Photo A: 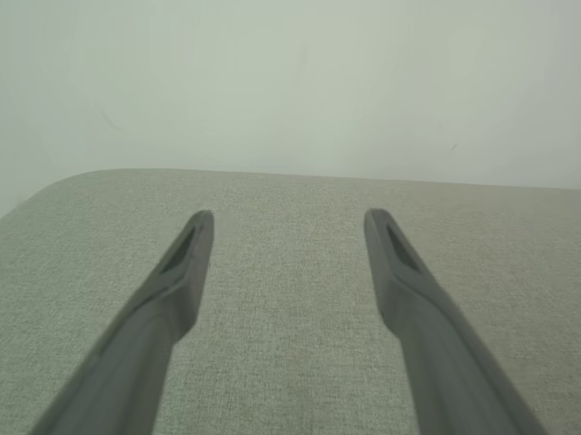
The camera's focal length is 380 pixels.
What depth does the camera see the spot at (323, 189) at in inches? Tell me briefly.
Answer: 17.7 inches, roughly.
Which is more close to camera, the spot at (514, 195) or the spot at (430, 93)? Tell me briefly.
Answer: The spot at (514, 195), I think.
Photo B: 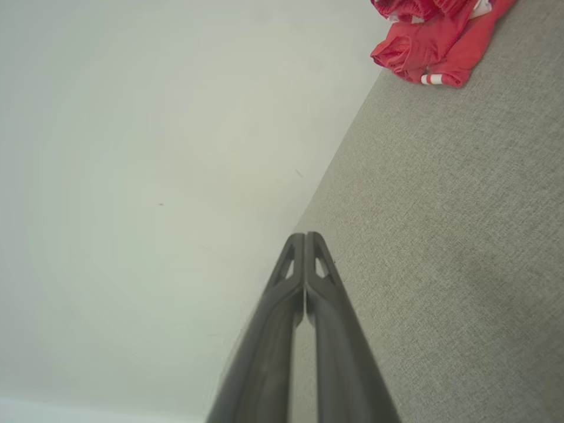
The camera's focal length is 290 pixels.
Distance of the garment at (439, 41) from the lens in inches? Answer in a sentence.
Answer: That's 8.6 inches.
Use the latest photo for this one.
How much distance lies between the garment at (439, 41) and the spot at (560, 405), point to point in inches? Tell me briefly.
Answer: Estimated: 9.7 inches.
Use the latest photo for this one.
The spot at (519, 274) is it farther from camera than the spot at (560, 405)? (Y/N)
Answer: Y.
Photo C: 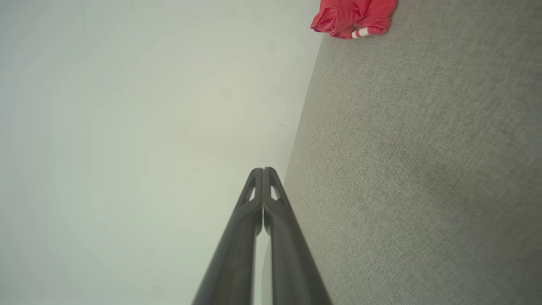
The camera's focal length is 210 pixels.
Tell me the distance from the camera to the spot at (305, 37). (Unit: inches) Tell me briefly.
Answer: About 19.7 inches.
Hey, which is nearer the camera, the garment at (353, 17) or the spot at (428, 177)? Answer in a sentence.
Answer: That would be the spot at (428, 177).
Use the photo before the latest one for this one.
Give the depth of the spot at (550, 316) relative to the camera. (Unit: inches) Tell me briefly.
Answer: Approximately 4.4 inches.
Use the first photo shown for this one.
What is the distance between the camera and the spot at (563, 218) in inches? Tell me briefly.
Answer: About 16.2 inches.
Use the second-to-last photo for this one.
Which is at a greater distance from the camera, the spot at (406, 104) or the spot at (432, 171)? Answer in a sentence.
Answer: The spot at (406, 104) is the more distant one.
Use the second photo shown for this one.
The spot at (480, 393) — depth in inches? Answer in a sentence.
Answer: It's roughly 4.9 inches from the lens.
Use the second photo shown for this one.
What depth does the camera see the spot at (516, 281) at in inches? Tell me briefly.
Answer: About 5.1 inches.
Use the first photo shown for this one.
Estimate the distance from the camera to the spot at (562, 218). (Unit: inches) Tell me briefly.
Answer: Estimated at 16.2 inches.
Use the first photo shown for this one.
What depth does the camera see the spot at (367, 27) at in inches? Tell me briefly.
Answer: 22.1 inches, roughly.
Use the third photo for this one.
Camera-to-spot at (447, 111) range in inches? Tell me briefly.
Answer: Depth: 5.3 inches.
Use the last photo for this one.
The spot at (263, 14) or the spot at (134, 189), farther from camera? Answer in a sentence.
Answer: The spot at (134, 189) is the more distant one.
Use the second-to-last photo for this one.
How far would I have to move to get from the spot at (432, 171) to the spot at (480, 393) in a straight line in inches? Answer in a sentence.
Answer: They're about 6.1 inches apart.
